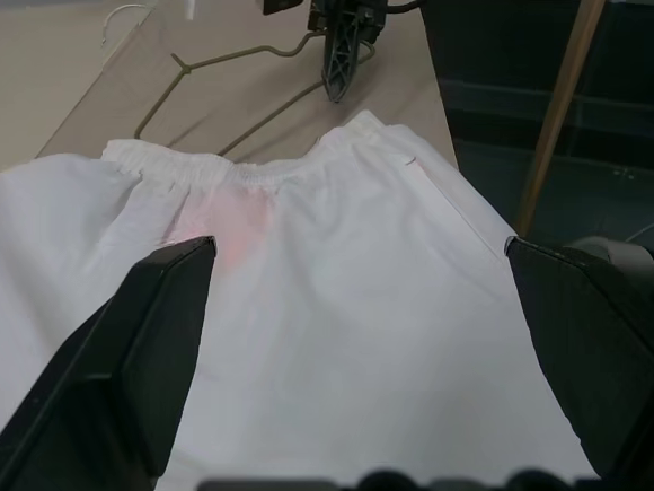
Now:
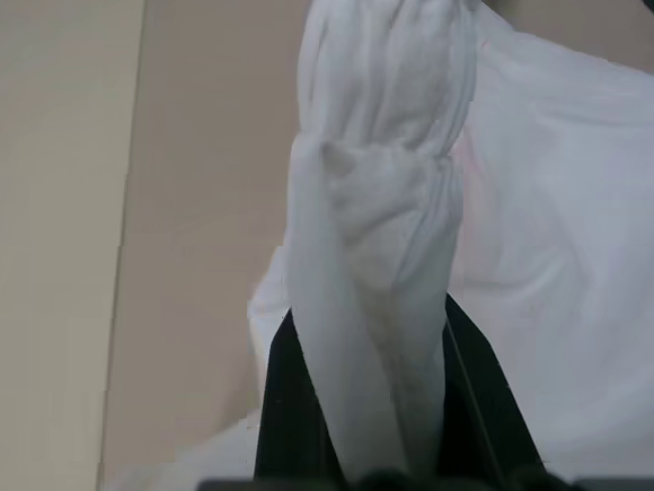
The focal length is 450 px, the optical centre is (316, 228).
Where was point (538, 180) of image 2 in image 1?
[317, 274]
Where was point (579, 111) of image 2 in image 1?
[374, 230]
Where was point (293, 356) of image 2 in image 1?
on the gripper
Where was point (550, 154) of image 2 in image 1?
[337, 257]
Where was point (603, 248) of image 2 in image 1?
[336, 341]
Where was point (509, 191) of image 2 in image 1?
[291, 277]
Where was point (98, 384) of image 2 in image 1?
out of view
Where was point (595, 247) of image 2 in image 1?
[331, 339]
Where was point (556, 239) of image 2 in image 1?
[304, 324]
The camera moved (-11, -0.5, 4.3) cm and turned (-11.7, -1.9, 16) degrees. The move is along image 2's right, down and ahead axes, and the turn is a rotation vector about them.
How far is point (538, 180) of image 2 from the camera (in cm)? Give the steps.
Match in image 1: (317, 274)
Lens distortion: small
Corrected for the turn = (317, 274) rotated by (11.7, 1.9, -16) degrees = (332, 179)
Shift in x = 332 - 538 = -206 px
Pixels from centre = 332 - 316 = 16 px
Depth = (focal length × move right - pixels from centre × move ahead) / shift = (450 × (-11) - 16 × 4.3) / (-206) = (-4950 - 68.8) / (-206) = -5018.8 / (-206) = 24.4 cm
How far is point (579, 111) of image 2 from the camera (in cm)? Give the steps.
Match in image 1: (374, 230)
Lens distortion: small
Corrected for the turn = (374, 230) rotated by (11.7, 1.9, -16) degrees = (376, 119)
Shift in x = 376 - 579 = -203 px
Pixels from centre = 376 - 316 = 60 px
Depth = (focal length × move right - pixels from centre × move ahead) / shift = (450 × (-11) - 60 × 4.3) / (-203) = (-4950 - 258) / (-203) = -5208 / (-203) = 25.7 cm
